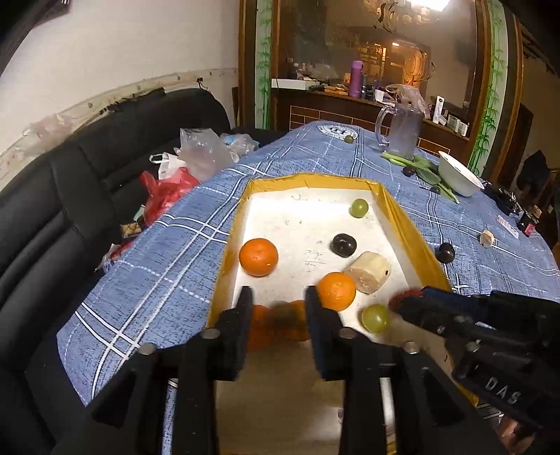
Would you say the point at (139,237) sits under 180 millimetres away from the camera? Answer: no
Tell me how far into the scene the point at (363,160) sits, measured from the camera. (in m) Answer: Depth: 0.428 metres.
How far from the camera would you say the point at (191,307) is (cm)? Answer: Close to 16.4 centimetres.
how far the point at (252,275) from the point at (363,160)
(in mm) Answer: It comes to 375 millimetres.
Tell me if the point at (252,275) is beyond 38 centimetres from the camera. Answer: no
